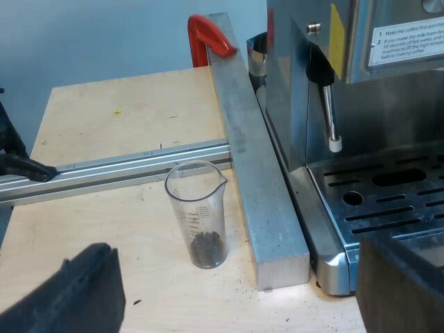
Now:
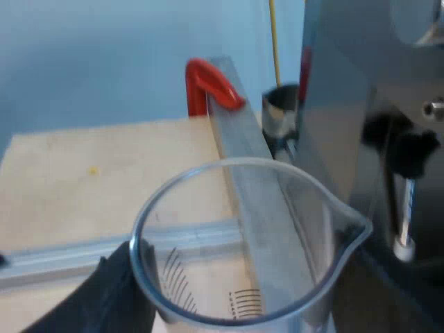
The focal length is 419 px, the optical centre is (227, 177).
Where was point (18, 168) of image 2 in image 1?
[59, 112]
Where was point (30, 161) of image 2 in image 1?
[68, 106]
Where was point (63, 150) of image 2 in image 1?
[93, 96]
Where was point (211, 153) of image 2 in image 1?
[211, 95]
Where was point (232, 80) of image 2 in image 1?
[228, 33]
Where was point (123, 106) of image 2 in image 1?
[141, 64]
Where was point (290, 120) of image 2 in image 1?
[268, 62]
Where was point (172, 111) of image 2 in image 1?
[185, 66]
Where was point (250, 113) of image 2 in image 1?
[240, 59]
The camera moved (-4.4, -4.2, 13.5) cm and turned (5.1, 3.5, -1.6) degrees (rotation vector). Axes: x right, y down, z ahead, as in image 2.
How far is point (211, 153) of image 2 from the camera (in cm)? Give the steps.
Same point in image 1: (211, 95)
Lens distortion: small
With the camera's turn undone = (211, 95) rotated by (-5.1, -3.5, 1.6) degrees = (187, 132)
Parallax in x = 187 - 211 = -24 px
Pixels from centre = 187 - 227 = -40 px
Depth = (focal length · move right - pixels from centre · move ahead) / parallax = (419 · (-4.4) - (-40) · 13.5) / (-24) = (-1843.6 - (-540)) / (-24) = -1303.6 / (-24) = 54.3 cm
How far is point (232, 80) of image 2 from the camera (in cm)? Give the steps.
Same point in image 1: (228, 33)
Lens distortion: small
With the camera's turn undone = (228, 33) rotated by (-5.1, -3.5, 1.6) degrees = (206, 73)
Parallax in x = 206 - 232 = -26 px
Pixels from centre = 206 - 227 = -21 px
Depth = (focal length · move right - pixels from centre · move ahead) / parallax = (419 · (-4.4) - (-21) · 13.5) / (-26) = (-1843.6 - (-283.5)) / (-26) = -1560.1 / (-26) = 60.0 cm
